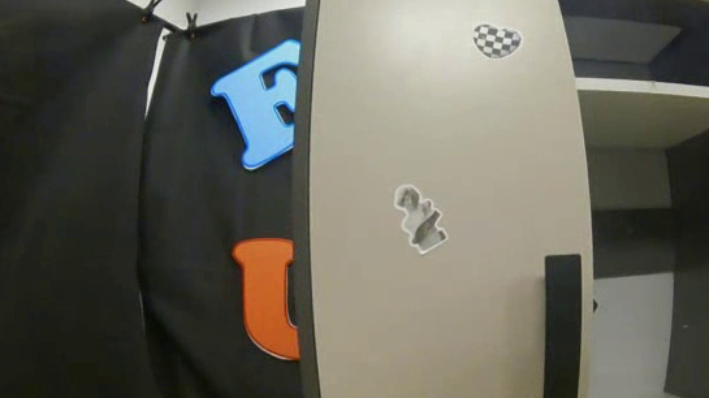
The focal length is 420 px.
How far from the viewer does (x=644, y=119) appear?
415 mm

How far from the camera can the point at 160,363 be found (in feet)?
2.91

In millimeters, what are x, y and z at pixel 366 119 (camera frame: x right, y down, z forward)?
(9, -83, 375)

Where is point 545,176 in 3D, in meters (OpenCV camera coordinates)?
(0.163, -0.025, 0.331)

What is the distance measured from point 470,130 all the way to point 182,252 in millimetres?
811

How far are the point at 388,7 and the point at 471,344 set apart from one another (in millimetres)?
381

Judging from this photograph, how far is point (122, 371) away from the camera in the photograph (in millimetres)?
772

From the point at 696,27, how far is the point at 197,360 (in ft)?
4.03

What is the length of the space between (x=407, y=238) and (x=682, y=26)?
20.12 inches

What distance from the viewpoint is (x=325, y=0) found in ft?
1.34

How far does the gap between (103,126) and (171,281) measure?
445 millimetres

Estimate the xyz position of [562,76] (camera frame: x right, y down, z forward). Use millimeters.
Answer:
(188, -136, 338)

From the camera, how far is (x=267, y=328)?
0.89 m

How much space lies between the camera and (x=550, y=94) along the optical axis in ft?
1.11

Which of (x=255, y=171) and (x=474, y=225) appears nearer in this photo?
(x=474, y=225)

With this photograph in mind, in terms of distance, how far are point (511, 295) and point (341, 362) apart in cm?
16.9

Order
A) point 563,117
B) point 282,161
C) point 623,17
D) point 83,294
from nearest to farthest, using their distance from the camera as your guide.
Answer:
point 563,117 → point 623,17 → point 83,294 → point 282,161

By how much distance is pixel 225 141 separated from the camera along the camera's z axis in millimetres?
987

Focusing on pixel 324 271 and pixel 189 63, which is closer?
pixel 324 271

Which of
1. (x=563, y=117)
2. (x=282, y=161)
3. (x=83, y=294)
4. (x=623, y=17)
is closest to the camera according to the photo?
(x=563, y=117)

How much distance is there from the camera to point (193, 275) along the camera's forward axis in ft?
3.05

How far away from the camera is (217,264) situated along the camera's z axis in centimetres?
93.3
